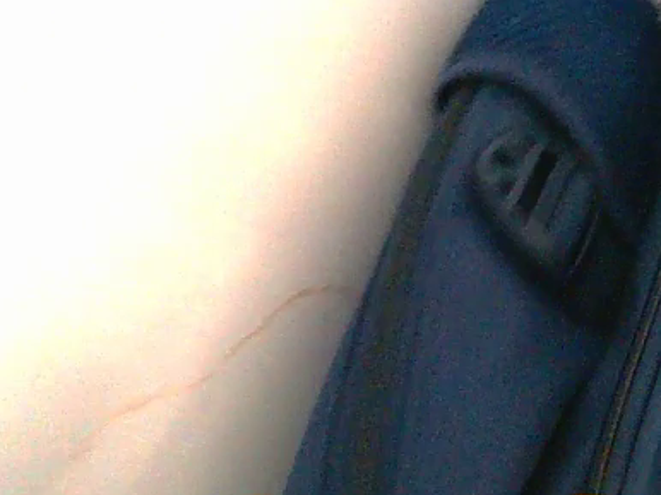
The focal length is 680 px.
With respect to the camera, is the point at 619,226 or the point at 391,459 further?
the point at 619,226

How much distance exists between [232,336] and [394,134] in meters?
0.074

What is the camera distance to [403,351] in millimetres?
142

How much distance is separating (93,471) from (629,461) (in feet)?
0.387

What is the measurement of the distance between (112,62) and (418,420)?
100 mm

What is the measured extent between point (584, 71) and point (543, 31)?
15mm

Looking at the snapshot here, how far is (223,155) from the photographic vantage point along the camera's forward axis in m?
0.165

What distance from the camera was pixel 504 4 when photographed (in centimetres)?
18.1

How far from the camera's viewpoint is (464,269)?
151mm

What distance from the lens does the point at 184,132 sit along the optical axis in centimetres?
16.0

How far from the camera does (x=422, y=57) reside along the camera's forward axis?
7.90 inches

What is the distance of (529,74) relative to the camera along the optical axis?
16.7 centimetres

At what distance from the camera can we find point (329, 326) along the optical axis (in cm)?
18.1

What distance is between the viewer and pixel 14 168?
14.0cm

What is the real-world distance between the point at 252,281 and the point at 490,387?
0.207ft

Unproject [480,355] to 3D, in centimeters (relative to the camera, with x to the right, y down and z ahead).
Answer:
(3.4, 2.5, 15.0)

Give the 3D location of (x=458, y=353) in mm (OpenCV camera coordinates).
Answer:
(28, 24, 147)

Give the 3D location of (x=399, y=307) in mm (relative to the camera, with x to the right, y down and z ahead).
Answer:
(15, 13, 146)

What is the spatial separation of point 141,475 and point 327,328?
58 mm
